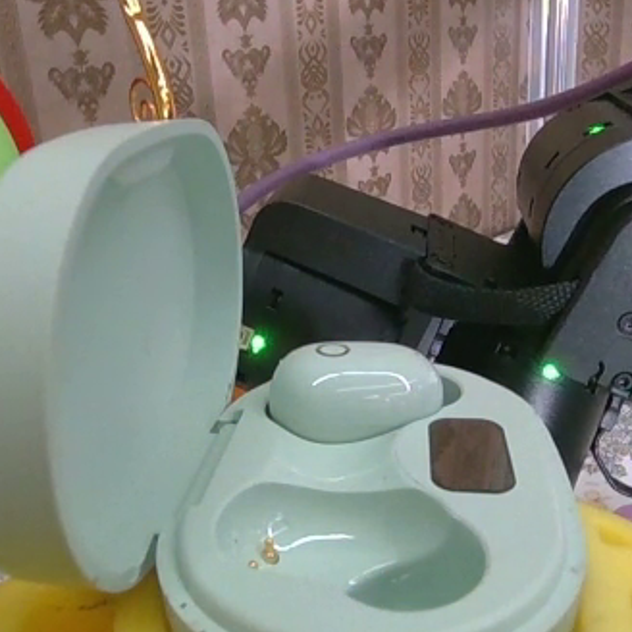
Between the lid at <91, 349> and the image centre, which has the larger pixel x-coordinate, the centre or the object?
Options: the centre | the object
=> the centre
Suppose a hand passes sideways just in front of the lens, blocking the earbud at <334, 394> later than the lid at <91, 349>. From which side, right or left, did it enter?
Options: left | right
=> left
